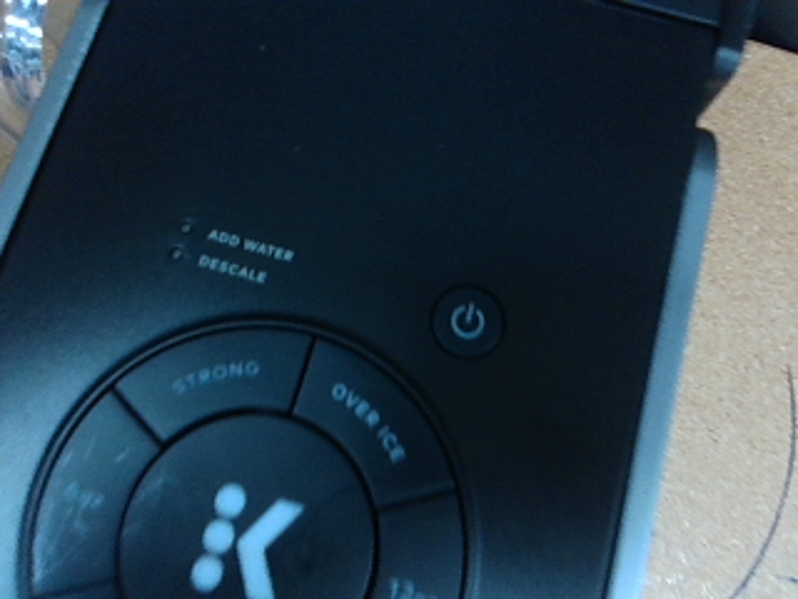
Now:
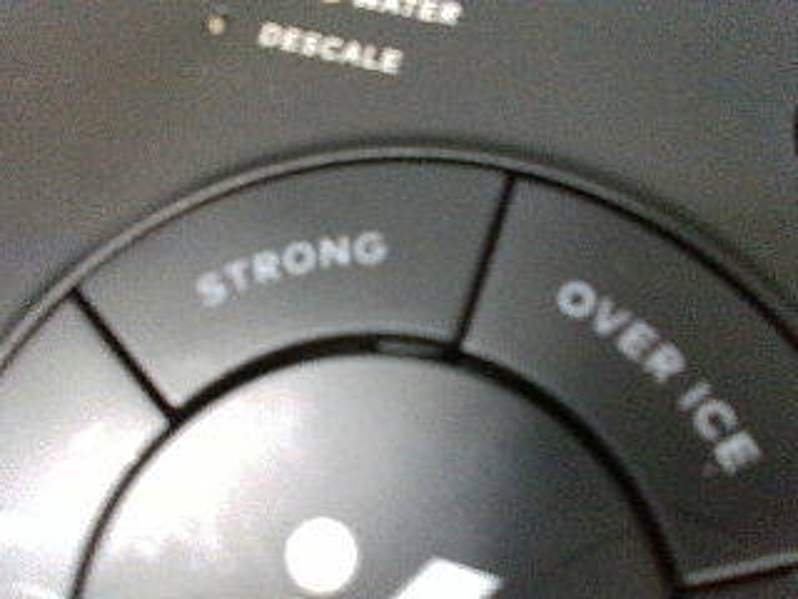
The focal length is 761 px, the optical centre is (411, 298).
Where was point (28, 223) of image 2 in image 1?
[84, 351]
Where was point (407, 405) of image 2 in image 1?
[268, 437]
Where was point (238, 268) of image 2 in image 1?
[191, 376]
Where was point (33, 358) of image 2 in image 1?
[93, 418]
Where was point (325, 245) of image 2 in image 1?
[231, 366]
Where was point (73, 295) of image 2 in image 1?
[111, 389]
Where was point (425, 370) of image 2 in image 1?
[275, 422]
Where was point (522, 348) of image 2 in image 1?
[316, 412]
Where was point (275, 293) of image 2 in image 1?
[208, 388]
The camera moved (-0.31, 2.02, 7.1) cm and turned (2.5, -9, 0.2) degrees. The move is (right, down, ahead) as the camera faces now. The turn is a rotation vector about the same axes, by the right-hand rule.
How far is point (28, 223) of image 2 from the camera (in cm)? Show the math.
Same point in image 1: (84, 351)
Lens distortion: small
Corrected for the turn = (84, 351) rotated by (-2.5, 9, -0.2) degrees = (217, 382)
Parallax in x = 217 - 28 = 189 px
Pixels from centre = 217 - 411 = -194 px
Depth = (focal length * move right - pixels from centre * move ahead) / parallax = (761 * (-0.31) - (-194) * 7.1) / 189 = (-235.91 - (-1377.4)) / 189 = 1141.49 / 189 = 6.0 cm
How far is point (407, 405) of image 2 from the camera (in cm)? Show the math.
Same point in image 1: (268, 437)
Lens distortion: small
Corrected for the turn = (268, 437) rotated by (-2.5, 9, -0.2) degrees = (389, 469)
Parallax in y = 469 - 405 = 64 px
Pixels from centre = 469 - 298 = 171 px
Depth = (focal length * move down - pixels from centre * move ahead) / parallax = (761 * 2.02 - 171 * 7.1) / 64 = (1537.22 - 1214.1) / 64 = 323.12 / 64 = 5.0 cm
